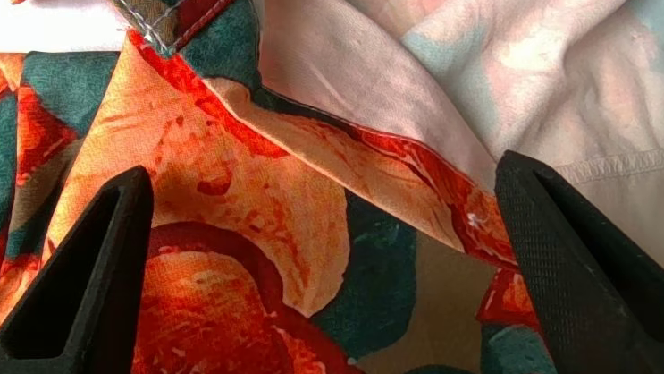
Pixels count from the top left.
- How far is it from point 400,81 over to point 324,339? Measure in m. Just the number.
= 0.073
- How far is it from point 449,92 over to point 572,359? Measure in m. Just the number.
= 0.102
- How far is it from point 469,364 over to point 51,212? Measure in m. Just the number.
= 0.117
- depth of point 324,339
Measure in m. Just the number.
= 0.152
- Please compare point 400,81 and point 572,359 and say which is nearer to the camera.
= point 572,359
